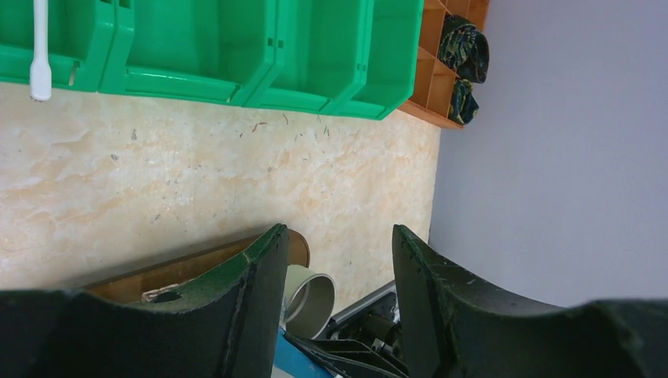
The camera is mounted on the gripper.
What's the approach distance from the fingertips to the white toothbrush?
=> 0.106 metres
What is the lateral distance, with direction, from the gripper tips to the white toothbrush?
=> 0.183 metres to the left
